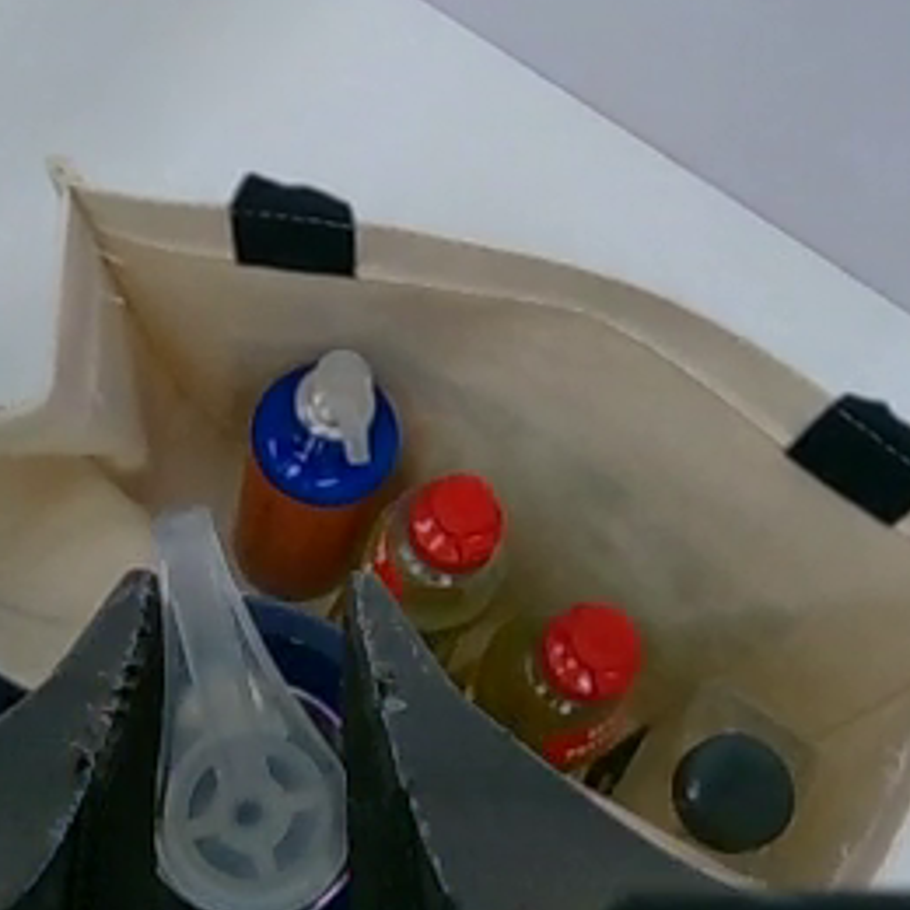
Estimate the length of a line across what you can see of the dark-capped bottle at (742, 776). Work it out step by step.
True span ≈ 3.7 cm
Opposite edges: (679, 745), (791, 801)
Span in the image = √((791 − 679)² + (801 − 745)²) = 125 px
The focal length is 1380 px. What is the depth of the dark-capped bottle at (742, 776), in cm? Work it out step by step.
Depth = focal length × true span / span in the image = 1380 × 3.7 / 125 = 40.8 cm
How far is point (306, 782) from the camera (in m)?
0.137
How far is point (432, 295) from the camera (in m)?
0.442
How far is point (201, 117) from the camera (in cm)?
73.0
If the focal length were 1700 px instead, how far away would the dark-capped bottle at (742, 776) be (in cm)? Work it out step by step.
Depth = focal length × true span / span in the image = 1700 × 3.7 / 125 = 50.3 cm
